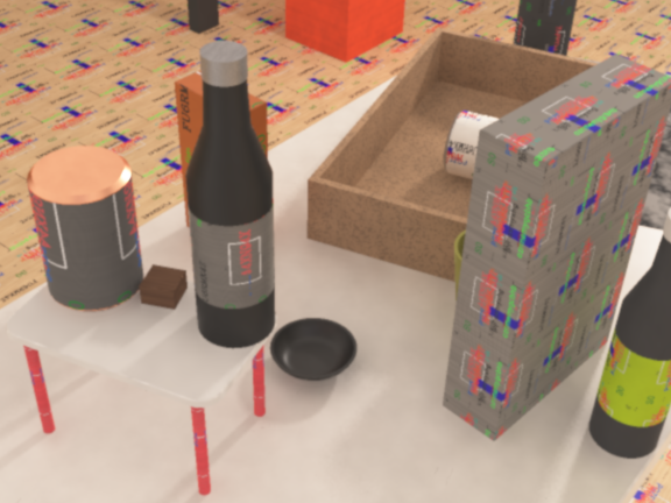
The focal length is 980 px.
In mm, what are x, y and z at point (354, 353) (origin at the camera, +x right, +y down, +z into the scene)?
(17, 92, 883)

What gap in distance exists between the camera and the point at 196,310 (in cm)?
77.9

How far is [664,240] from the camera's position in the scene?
2.323 ft

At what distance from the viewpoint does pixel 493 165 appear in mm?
692

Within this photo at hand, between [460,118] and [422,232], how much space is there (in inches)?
7.50

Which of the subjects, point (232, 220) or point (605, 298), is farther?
point (605, 298)

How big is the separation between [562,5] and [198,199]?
786 millimetres

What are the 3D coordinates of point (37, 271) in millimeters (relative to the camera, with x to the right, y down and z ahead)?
(-652, 45, 2190)

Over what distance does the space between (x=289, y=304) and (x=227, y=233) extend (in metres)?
0.29

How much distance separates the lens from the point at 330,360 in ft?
2.94

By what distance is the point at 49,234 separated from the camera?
2.396 feet

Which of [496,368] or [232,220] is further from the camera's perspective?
[496,368]

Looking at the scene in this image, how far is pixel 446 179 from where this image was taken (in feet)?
3.73

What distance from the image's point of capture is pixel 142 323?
2.513 feet

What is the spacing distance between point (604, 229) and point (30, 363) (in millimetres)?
467

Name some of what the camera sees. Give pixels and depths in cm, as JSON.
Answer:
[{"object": "bottle", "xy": [231, 207], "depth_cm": 66.6}, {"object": "bowl", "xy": [313, 348], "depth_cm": 90.8}, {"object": "can", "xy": [86, 227], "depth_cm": 72.1}, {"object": "block", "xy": [163, 287], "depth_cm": 77.1}]

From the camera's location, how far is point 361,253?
40.35 inches
